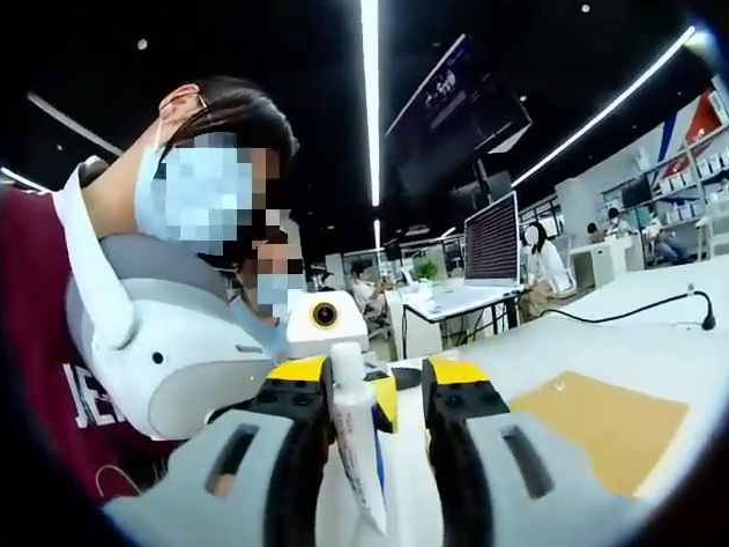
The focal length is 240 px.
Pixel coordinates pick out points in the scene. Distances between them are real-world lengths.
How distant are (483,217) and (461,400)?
0.774 metres

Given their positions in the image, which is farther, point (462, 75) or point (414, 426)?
point (462, 75)

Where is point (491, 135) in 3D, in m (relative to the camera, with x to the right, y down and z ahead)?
(0.344, -0.368, 0.518)

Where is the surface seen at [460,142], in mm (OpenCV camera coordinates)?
(293, -397, 628)

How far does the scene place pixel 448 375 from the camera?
8.5 centimetres

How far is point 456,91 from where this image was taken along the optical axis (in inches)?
21.68

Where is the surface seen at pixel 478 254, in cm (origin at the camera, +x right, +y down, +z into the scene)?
(38.2, -5.8, 75.2)

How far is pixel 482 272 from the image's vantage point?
71.7 centimetres

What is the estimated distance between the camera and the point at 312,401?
7.5 cm

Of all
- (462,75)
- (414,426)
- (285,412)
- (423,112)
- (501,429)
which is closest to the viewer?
(501,429)

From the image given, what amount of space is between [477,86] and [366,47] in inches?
56.74

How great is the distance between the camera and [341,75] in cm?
182.8

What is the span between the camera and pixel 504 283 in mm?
580

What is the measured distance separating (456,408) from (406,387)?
1.337 ft

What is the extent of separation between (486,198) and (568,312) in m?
0.471

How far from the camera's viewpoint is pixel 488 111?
1.609 feet

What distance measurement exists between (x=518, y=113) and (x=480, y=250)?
453mm

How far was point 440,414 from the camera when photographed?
0.063 meters

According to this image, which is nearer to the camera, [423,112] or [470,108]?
[470,108]

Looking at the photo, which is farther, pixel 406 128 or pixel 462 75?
pixel 406 128

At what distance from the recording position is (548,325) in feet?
1.700

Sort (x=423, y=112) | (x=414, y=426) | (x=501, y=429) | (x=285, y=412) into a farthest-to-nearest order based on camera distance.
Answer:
(x=423, y=112) → (x=414, y=426) → (x=285, y=412) → (x=501, y=429)

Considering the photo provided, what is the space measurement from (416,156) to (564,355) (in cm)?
82.0
